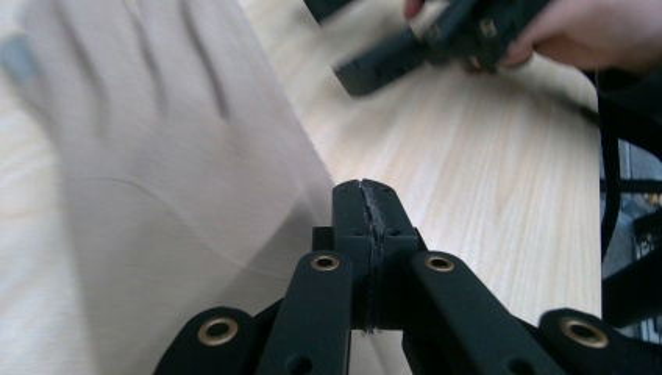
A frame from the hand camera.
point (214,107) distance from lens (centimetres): 17
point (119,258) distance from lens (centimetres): 12
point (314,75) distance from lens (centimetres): 20
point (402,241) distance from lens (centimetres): 8
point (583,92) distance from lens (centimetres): 28
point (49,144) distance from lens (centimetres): 13
